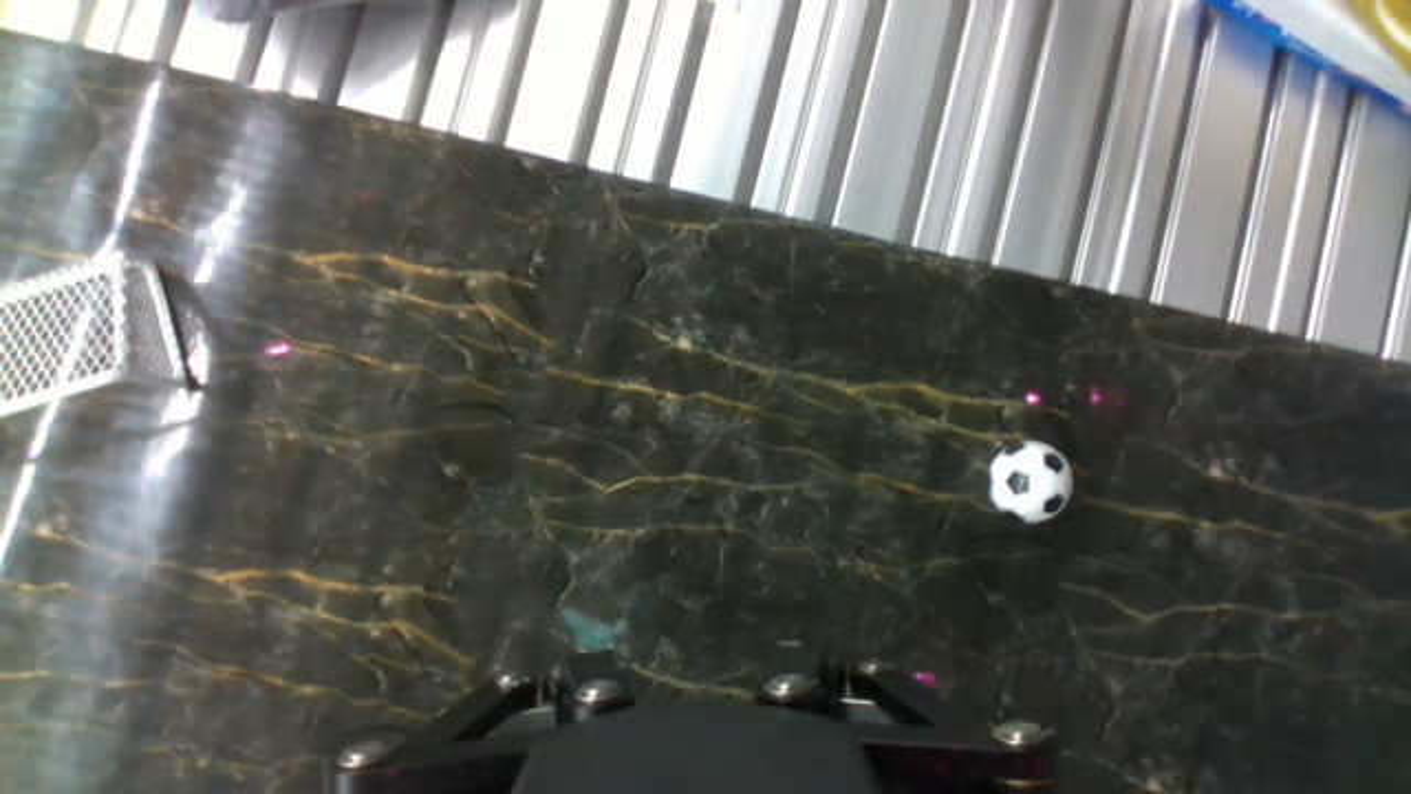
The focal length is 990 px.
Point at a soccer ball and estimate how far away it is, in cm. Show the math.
Pixel: (1030, 473)
Opposite edges: (991, 483), (1072, 483)
Span in pixels = 1072 - 991 = 81 px
Actual span ≈ 3.4 cm
Depth = focal length · actual span / span in pixels = 990 · 3.4 / 81 = 41.6 cm
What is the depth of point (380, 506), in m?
0.450
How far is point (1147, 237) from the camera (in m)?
0.481
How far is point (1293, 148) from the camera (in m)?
0.489
